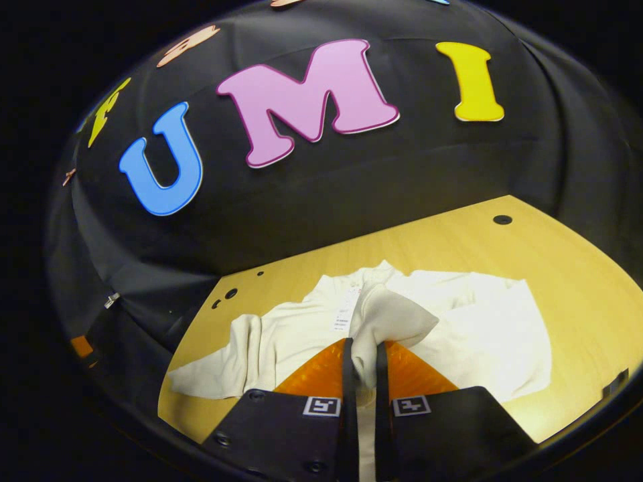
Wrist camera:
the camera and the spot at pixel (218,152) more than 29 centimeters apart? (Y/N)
Y
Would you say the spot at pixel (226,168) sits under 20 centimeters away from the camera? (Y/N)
N
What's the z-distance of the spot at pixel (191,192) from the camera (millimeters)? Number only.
476
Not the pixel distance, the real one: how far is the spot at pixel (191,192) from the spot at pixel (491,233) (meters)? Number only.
0.767
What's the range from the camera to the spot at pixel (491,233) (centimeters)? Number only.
40.3
